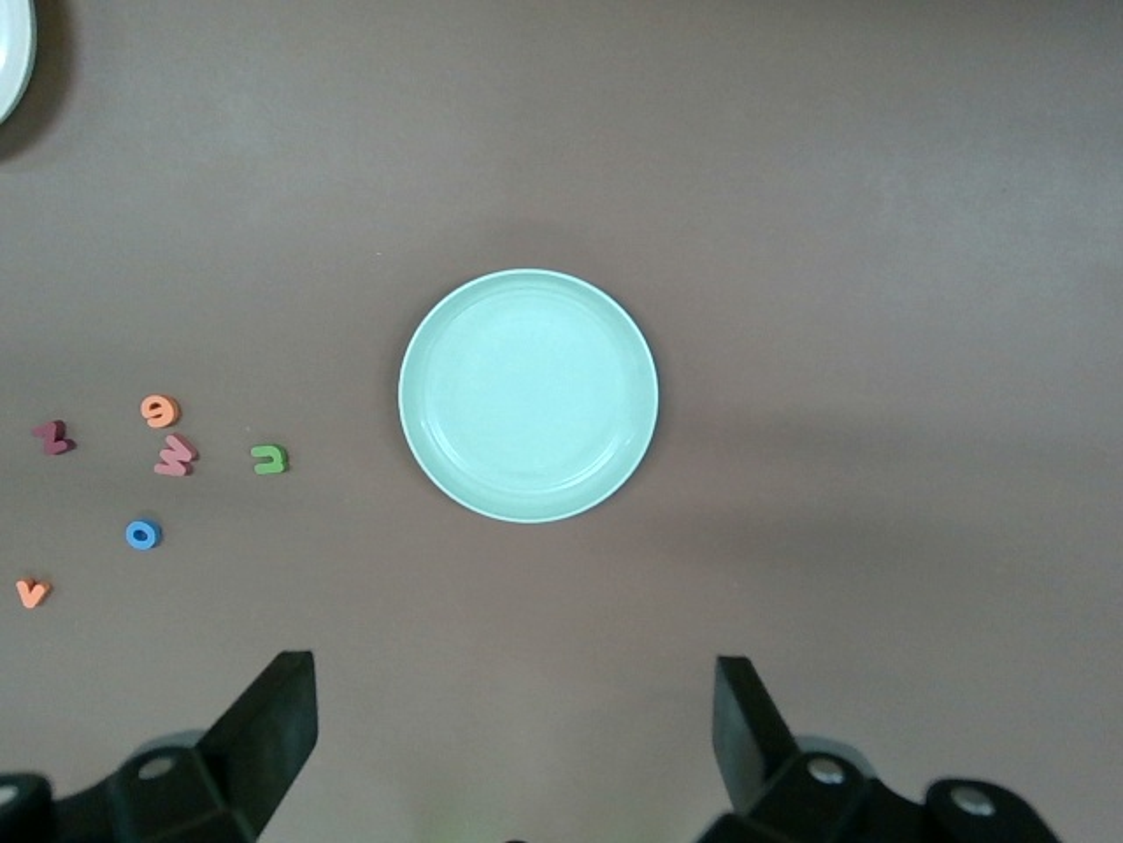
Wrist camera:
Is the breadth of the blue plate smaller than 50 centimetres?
yep
